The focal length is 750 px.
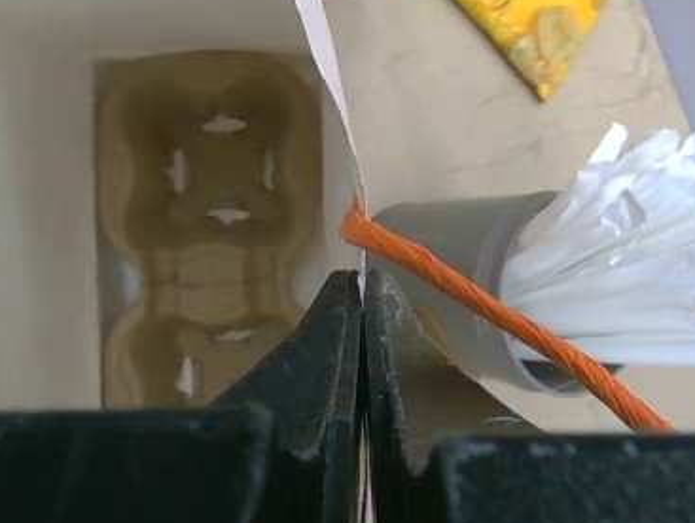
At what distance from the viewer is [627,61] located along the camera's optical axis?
2.020ft

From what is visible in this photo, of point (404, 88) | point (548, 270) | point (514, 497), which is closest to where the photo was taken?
point (514, 497)

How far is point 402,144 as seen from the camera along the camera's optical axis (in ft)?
1.671

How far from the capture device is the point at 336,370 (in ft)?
0.310

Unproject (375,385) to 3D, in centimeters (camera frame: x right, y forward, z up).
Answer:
(0.3, 9.0, -1.5)

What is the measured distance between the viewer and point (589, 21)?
567mm

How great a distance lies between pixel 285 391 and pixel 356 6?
44.4cm

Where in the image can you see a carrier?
[213, 226]

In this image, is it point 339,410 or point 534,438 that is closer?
point 534,438

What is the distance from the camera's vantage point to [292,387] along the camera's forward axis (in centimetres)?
8.9

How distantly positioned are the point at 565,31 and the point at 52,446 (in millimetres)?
579

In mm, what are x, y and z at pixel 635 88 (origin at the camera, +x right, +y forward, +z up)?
(247, 620, 148)

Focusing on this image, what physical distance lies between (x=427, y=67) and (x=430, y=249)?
165 mm

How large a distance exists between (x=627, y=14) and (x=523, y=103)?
0.490ft

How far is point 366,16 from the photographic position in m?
0.494

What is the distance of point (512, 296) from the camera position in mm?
367

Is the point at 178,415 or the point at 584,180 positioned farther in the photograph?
the point at 584,180

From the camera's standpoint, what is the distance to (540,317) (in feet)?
1.204
